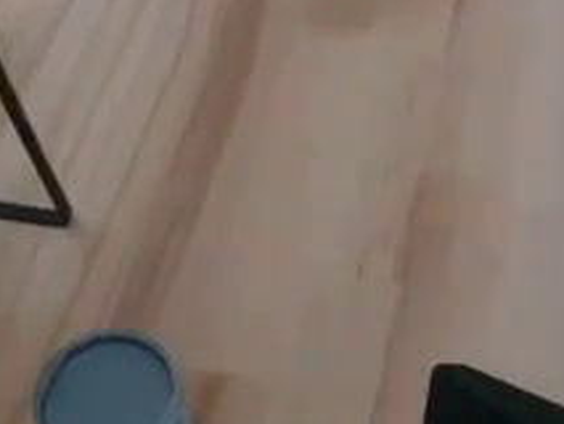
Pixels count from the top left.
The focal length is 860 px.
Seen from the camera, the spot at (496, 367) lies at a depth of 40.8 centimetres.
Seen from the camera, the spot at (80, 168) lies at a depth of 50.1 centimetres.
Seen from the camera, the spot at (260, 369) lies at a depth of 41.4 centimetres.
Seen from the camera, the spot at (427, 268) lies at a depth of 44.3 centimetres.
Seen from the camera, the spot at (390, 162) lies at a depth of 48.4 centimetres.
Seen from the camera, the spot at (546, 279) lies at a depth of 43.4 centimetres.
